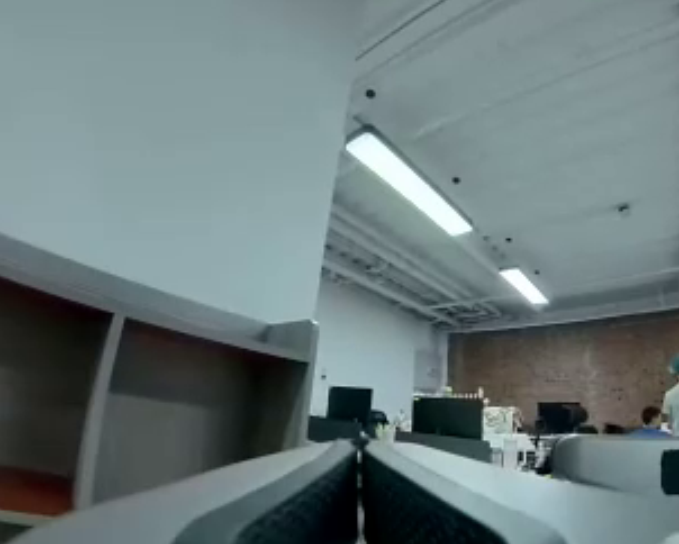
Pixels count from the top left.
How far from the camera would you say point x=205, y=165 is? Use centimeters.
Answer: 53.5 cm.
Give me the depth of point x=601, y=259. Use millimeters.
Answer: 3299 mm.
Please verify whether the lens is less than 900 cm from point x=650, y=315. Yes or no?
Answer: Yes.
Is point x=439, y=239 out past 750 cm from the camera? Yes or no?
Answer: No.
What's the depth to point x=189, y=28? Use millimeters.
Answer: 545 mm.
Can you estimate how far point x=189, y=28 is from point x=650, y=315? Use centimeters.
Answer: 545.3 cm.
